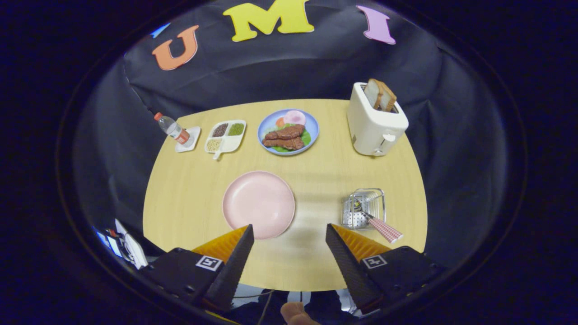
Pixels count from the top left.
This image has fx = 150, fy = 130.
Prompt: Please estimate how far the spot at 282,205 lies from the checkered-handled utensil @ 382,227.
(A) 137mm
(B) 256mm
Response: (B)

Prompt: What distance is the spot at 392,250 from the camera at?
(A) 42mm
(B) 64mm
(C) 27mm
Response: (B)

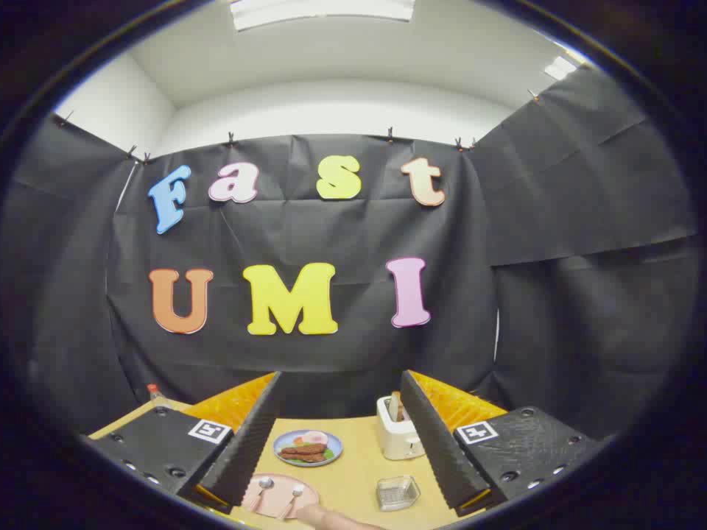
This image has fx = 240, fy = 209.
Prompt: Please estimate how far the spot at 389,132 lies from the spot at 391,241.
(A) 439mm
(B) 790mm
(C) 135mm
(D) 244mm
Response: (B)

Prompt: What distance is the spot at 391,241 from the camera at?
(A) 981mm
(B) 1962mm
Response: (A)

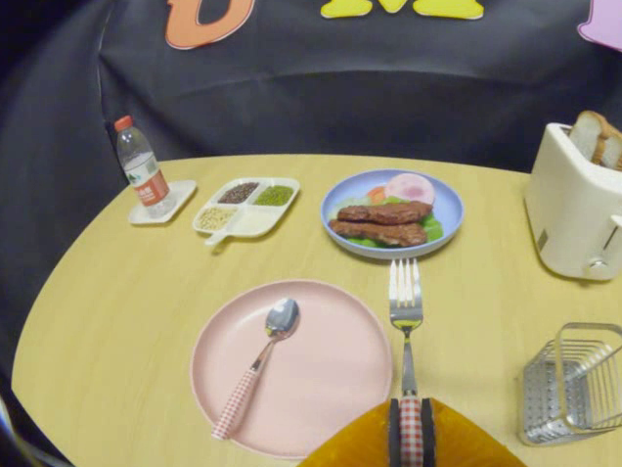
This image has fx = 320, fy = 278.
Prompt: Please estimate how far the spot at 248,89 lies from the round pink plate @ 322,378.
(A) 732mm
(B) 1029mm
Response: (A)

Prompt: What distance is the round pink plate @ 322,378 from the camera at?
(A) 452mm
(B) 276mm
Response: (B)

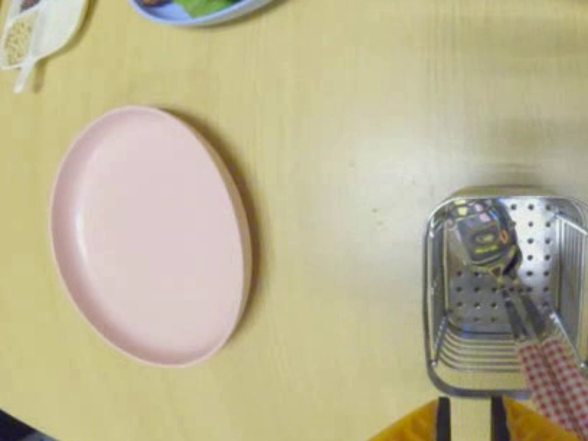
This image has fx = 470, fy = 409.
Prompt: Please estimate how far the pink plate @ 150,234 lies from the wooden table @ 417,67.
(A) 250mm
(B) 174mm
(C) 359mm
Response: (A)

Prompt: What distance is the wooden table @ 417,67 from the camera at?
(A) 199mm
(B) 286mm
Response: (B)

